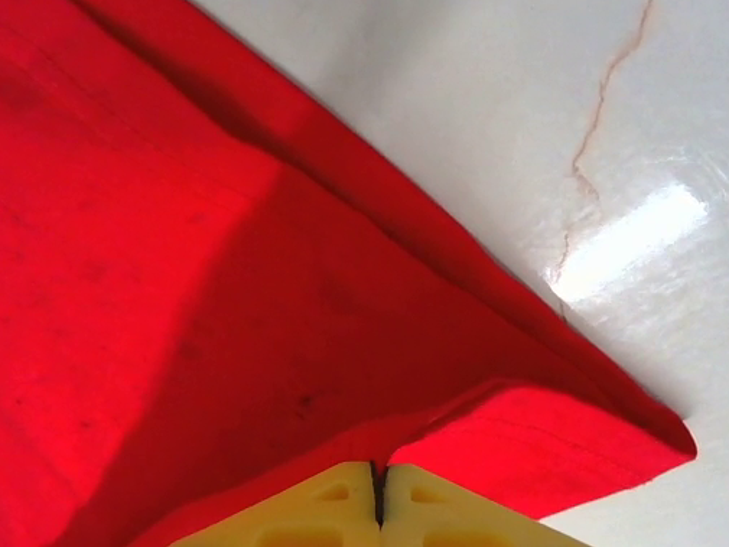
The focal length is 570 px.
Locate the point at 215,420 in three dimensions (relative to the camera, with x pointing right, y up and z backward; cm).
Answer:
(-4.7, -4.7, -18.0)

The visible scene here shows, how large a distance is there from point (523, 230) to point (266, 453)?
0.111 meters

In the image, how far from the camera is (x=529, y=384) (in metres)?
0.145

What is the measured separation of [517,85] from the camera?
0.111 meters

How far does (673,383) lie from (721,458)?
3.6cm

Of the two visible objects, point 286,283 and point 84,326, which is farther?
point 84,326

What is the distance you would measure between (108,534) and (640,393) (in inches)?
8.19

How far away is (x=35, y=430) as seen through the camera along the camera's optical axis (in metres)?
0.201

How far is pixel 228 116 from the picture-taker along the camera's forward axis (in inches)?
4.95

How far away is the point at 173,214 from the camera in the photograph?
5.59 inches

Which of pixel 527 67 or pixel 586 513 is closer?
pixel 527 67

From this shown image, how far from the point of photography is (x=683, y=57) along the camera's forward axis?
0.103 meters

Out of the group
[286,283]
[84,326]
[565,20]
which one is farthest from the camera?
[84,326]

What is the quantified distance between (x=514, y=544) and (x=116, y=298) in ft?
0.433

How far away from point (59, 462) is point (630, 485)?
19.7 centimetres

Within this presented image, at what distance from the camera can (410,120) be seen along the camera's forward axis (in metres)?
0.119

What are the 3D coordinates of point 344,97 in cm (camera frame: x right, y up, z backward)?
(-0.4, 3.6, -11.9)

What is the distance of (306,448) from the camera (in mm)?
178

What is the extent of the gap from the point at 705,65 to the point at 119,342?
0.533 ft

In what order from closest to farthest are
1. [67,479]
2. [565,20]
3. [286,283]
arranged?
[565,20] < [286,283] < [67,479]

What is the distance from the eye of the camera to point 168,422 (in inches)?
7.29

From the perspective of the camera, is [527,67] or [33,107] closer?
[527,67]

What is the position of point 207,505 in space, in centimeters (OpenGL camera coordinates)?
(-5.7, -8.5, -20.4)
